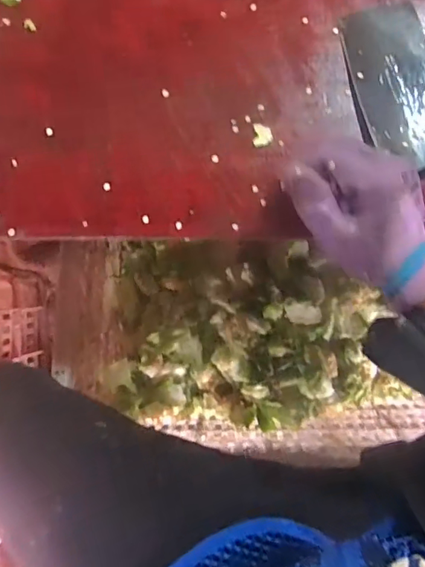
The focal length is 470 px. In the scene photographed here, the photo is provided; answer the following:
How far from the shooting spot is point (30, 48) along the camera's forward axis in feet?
1.210

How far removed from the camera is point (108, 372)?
62.5 centimetres

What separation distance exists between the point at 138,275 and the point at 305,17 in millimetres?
393

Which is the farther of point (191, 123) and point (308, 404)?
point (308, 404)

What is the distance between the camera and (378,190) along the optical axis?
28.7 centimetres

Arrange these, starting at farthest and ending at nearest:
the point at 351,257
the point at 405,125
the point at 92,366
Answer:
1. the point at 92,366
2. the point at 405,125
3. the point at 351,257

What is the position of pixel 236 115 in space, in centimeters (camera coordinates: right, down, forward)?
(1.9, -13.6, 36.3)

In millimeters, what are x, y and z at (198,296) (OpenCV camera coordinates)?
(-16, 10, 633)

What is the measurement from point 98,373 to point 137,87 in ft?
1.203

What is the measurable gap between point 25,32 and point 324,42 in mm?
249

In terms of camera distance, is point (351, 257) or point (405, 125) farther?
point (405, 125)

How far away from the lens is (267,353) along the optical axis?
0.595 m

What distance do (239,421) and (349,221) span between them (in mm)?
370

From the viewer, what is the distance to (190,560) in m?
0.400

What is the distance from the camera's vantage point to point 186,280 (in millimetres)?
636

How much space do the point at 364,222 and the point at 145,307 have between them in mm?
400

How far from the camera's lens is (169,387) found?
0.633 meters

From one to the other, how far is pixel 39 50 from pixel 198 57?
129 mm

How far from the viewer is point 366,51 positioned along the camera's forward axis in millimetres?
358

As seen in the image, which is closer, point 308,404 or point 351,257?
point 351,257

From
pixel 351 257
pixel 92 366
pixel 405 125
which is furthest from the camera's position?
pixel 92 366

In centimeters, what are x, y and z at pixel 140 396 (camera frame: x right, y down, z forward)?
(-8.5, 13.0, 63.3)

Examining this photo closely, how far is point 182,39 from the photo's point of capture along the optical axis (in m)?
0.368
